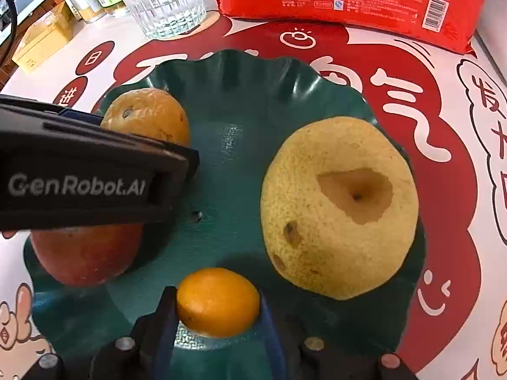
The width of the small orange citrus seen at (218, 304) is 3.5 centimeters.
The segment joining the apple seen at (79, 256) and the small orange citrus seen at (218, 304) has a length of 6.5 centimeters.
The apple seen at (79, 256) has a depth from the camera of 10.6 centimeters.
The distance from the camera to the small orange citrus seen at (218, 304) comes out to 10.3 centimeters.
